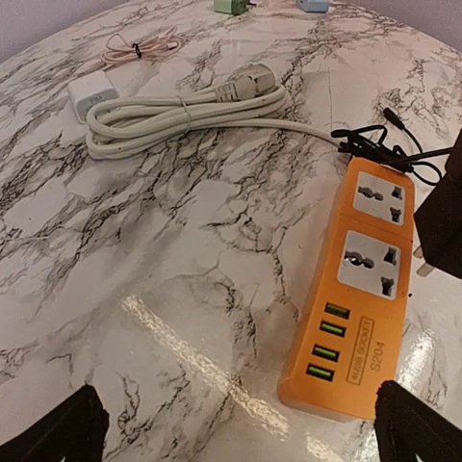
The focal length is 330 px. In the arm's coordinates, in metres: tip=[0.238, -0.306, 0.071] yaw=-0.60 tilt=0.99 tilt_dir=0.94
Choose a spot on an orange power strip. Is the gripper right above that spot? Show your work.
Orange power strip: pixel (344, 351)
Where the gripper would land: (234, 412)
Offset right in the picture ≈ 0.049 m
Offset up in the picture ≈ 0.024 m
Picture right, in the arm's axes = (cos(yaw), sin(yaw)) = (cos(-0.60), sin(-0.60)) = (0.825, -0.565)
Picture up, in the arm's axes = (-sin(yaw), cos(yaw)) = (0.565, 0.825)
Move = offset right * picture right + offset up * picture up = 0.049 * (0.825, -0.565) + 0.024 * (0.565, 0.825) = (0.054, -0.008) m
Target = tip + move = (0.238, -0.306) + (0.054, -0.008) = (0.292, -0.314) m
Distance to move = sqrt(0.054^2 + (-0.008)^2) = 0.055 m
Lined up (within 0.02 m)? 0.055 >= 0.02, so no
